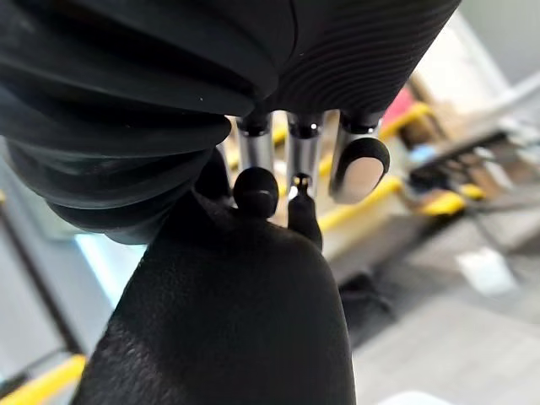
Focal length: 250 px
Query: The point at (271, 320) — depth?
Options: 0.061 metres | 0.024 metres | 0.038 metres | 0.097 metres
Result: 0.061 metres
Query: Tell me how far into the scene the point at (234, 290) sits, measured from the camera.
Options: 0.030 metres | 0.132 metres | 0.063 metres
Result: 0.063 metres
Query: Give the 3D distance separating the point at (313, 326) and the point at (241, 273).
Options: 0.023 metres | 0.012 metres
Result: 0.023 metres
Query: Please tell me the depth of the point at (315, 288) as seen from the camera.
Options: 0.071 metres | 0.140 metres
Result: 0.071 metres
Query: Work out how far the point at (234, 290) is from the point at (271, 320).
Result: 0.011 metres.
Query: Give me the depth of the point at (283, 229).
Options: 0.081 metres | 0.137 metres
Result: 0.081 metres
Query: The point at (241, 273) closer than 0.03 metres to the lens?
Options: No | Yes
Result: No
